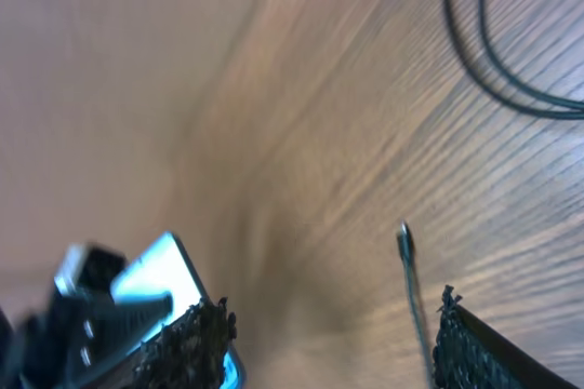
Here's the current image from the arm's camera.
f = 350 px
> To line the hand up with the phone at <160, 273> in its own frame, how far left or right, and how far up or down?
Left by 14.7 centimetres, then down by 11.0 centimetres
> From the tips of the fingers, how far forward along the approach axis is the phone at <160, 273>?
16.2 centimetres
